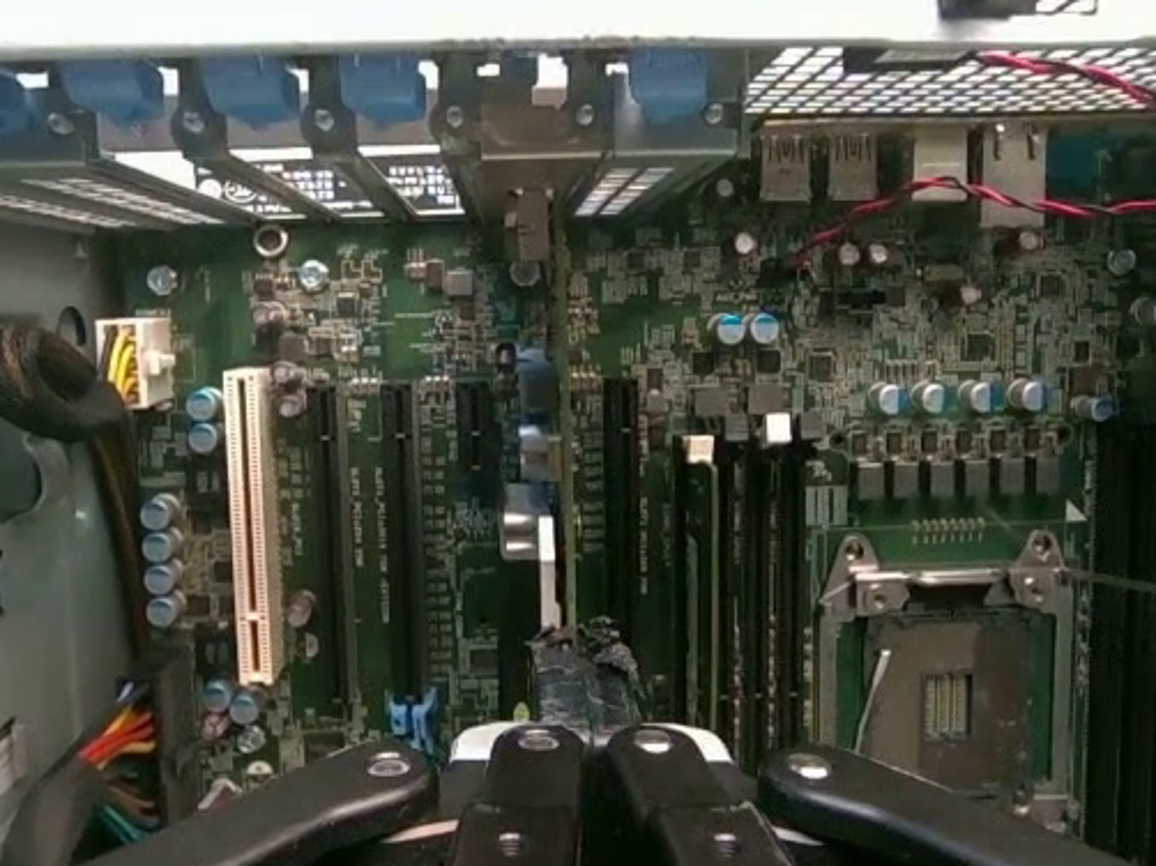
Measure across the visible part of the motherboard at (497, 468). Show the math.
Actual size: about 27.4 cm
Edges: (141, 461), (1094, 482)
Apparent size = sqrt((1094 - 141)^2 + (482 - 461)^2) = 953 px
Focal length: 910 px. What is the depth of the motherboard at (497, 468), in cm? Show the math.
Depth = focal length * actual size / apparent size = 910 * 27.4 / 953 = 26.2 cm
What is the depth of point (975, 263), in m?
0.256
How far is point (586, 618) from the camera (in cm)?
26.0
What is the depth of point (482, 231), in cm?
25.2
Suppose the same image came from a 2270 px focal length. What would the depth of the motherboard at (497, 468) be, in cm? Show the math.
Depth = focal length * actual size / apparent size = 2270 * 27.4 / 953 = 65.3 cm
